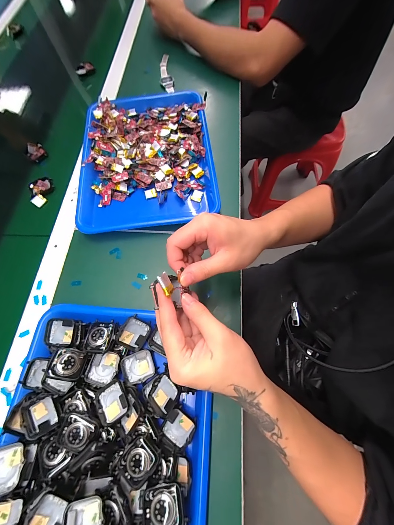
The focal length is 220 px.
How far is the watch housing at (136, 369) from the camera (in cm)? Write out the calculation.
Edge pixels: (122, 373), (153, 362)
Actual span ≈ 4.5 cm
Span in pixels = √((153 - 122)² + (373 - 362)²) = 33 px
Depth = focal length × actual span / span in pixels = 220 × 4.5 / 33 = 30.0 cm
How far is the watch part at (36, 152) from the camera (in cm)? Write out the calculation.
Edge pixels: (26, 154), (47, 154)
Actual span ≈ 4.7 cm
Span in pixels = 47 - 26 = 21 px
Depth = focal length × actual span / span in pixels = 220 × 4.7 / 21 = 49.2 cm
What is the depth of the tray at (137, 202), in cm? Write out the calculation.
Edge pixels: (77, 187), (219, 188)
Actual span ≈ 28.2 cm
Span in pixels = √((219 - 77)² + (188 - 187)²) = 142 px
Depth = focal length × actual span / span in pixels = 220 × 28.2 / 142 = 43.7 cm
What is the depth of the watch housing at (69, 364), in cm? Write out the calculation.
Edge pixels: (72, 348), (61, 380)
Actual span ≈ 4.3 cm
Span in pixels = √((72 - 61)² + (380 - 348)²) = 34 px
Depth = focal length × actual span / span in pixels = 220 × 4.3 / 34 = 27.8 cm
